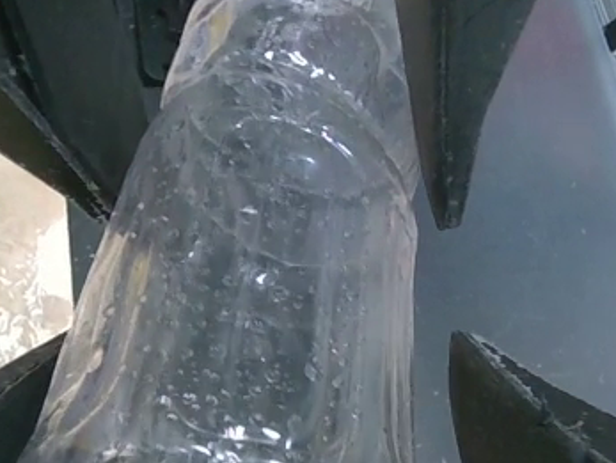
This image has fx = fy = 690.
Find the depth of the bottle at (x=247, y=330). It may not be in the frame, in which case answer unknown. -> about 9.8 cm
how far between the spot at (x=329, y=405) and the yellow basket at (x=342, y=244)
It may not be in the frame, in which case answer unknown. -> unknown
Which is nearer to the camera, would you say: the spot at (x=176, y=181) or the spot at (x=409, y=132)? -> the spot at (x=176, y=181)
